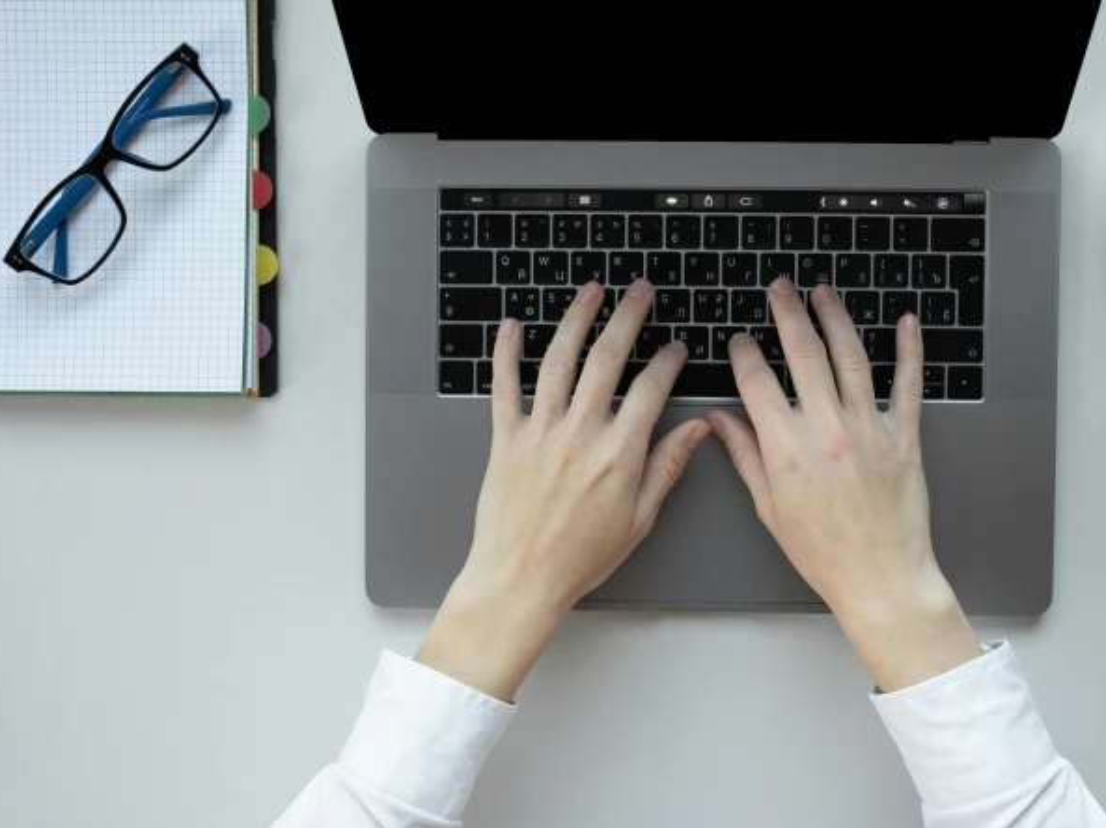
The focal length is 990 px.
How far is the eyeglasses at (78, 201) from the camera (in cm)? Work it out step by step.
Endpoints: (198, 53), (18, 270)
Physical size: about 21.6 cm
Apparent size = sqrt((198 - 18)^2 + (270 - 53)^2) = 282 px
Depth = focal length * physical size / apparent size = 990 * 21.6 / 282 = 75.8 cm
